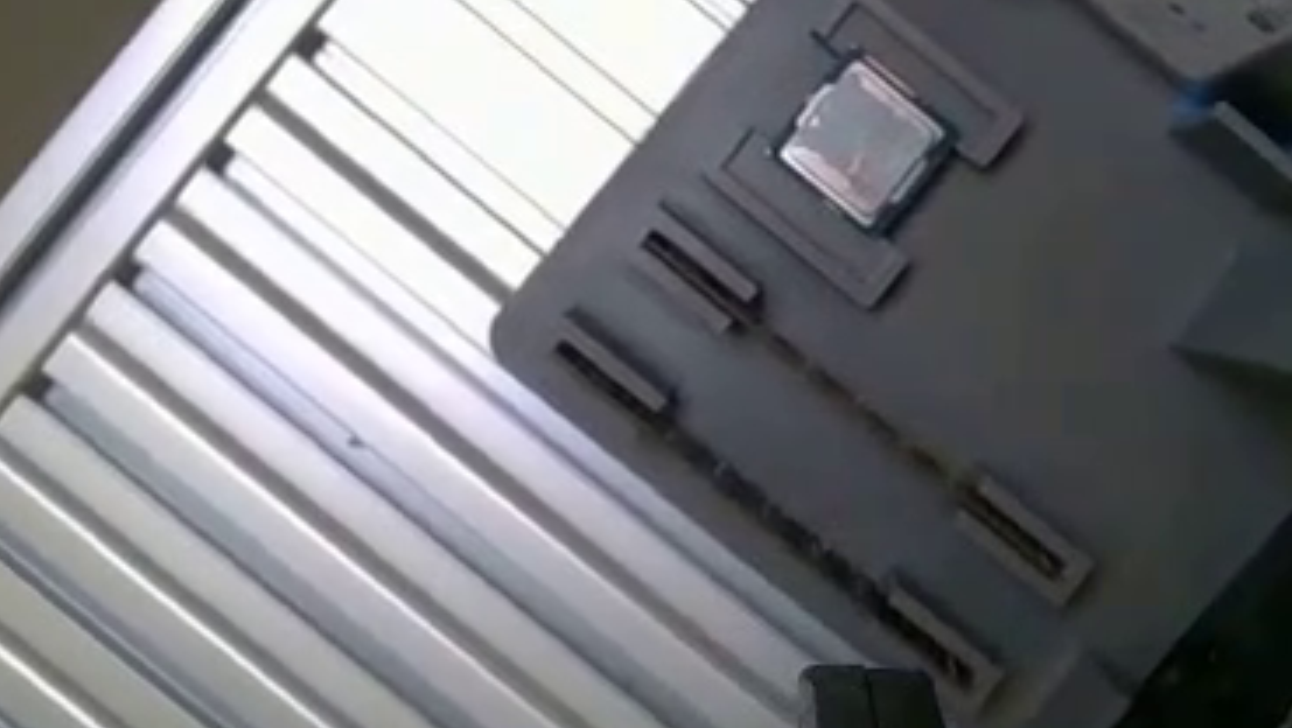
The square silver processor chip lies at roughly 0.355 metres from the camera.
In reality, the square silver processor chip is 0.035 metres wide.
